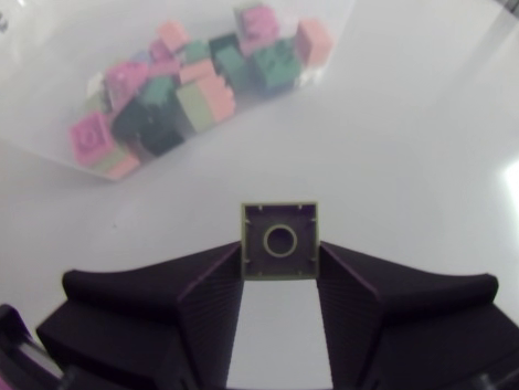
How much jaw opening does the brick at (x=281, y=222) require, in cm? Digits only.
3.1

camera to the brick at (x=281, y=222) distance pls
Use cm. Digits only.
10.2

